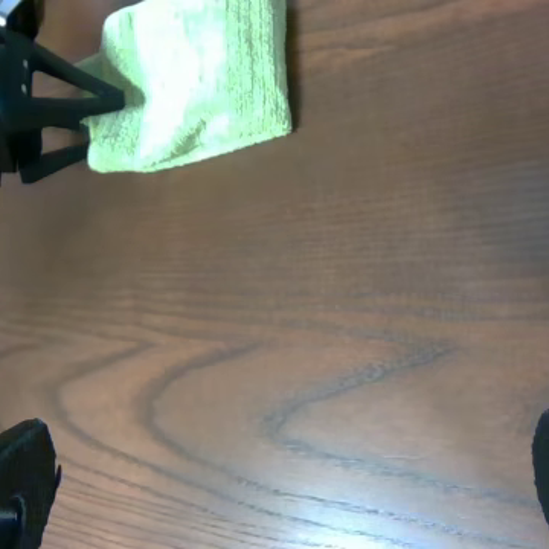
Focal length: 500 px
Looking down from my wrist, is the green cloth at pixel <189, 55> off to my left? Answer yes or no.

Yes.

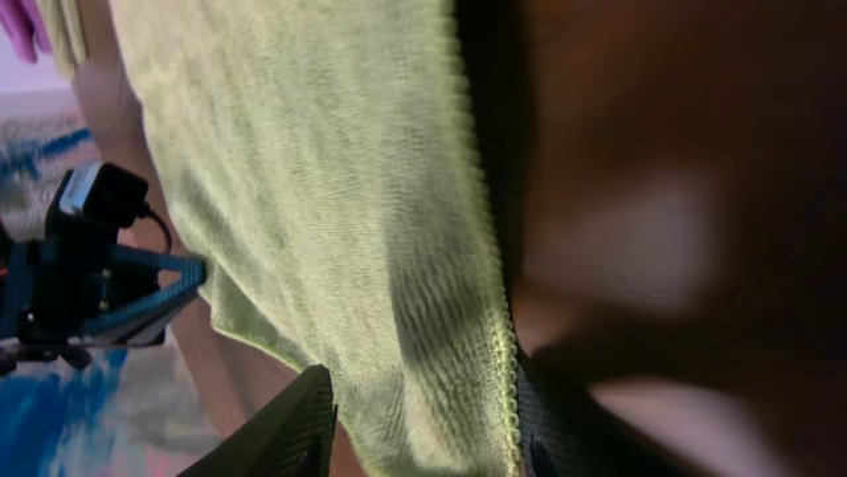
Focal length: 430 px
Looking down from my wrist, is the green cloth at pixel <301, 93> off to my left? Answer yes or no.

Yes.

